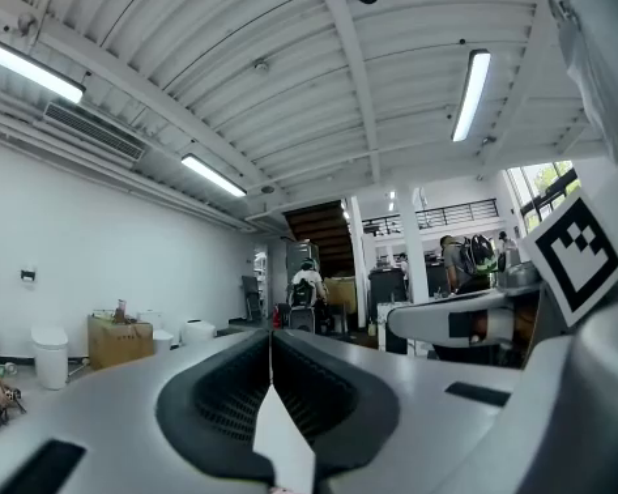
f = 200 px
Query: How far do you reckon the point at (225, 131) is from the point at (130, 220)?
Options: 0.6 m | 0.3 m | 1.1 m | 1.9 m
Result: 1.9 m
Query: How far do you reckon the point at (132, 214) is from the point at (233, 153)?
Options: 1.8 m | 1.1 m | 3.1 m | 0.6 m
Result: 1.8 m
Query: How far do you reckon the point at (195, 292) is from the point at (221, 296)?
Options: 1.5 m | 0.7 m
Result: 0.7 m
Query: Where along the depth axis is the point at (195, 292), counting from the camera?
Options: 3.2 m | 2.0 m
Result: 3.2 m
Query: How do the point at (173, 80) and the point at (233, 153) compare, which is closer to the camera?
Options: the point at (233, 153) | the point at (173, 80)
Result: the point at (173, 80)
Query: What is the distance between the camera and the point at (221, 296)?
Options: 1.9 m | 3.9 m
Result: 3.9 m
Query: Find the depth of the point at (132, 214).
Options: 2.2 m | 3.6 m | 6.1 m | 1.3 m
Result: 2.2 m
